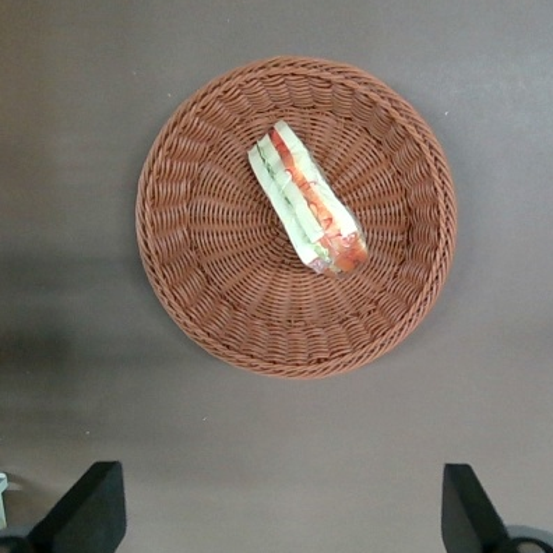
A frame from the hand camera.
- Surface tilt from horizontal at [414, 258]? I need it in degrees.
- 59 degrees.
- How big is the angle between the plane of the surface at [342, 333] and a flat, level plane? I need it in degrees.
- 53 degrees.
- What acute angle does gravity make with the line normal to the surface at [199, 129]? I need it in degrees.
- 58 degrees.
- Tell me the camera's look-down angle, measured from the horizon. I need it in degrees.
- 76 degrees.
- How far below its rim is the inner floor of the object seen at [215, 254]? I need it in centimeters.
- 4.6 cm.
